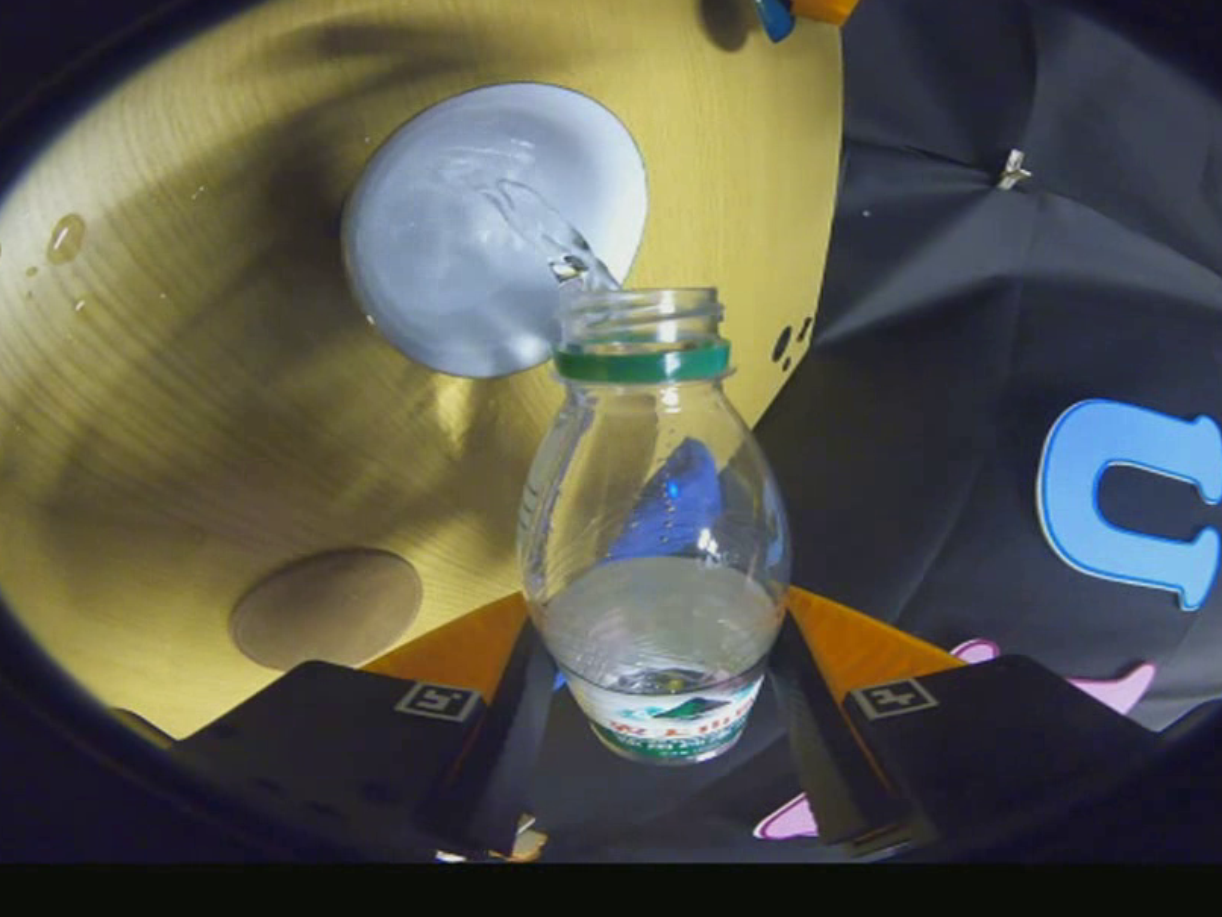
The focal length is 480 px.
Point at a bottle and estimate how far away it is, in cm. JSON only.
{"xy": [652, 538], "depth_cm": 9.3}
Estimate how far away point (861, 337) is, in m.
0.618
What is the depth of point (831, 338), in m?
0.644
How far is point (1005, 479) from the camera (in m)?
0.442
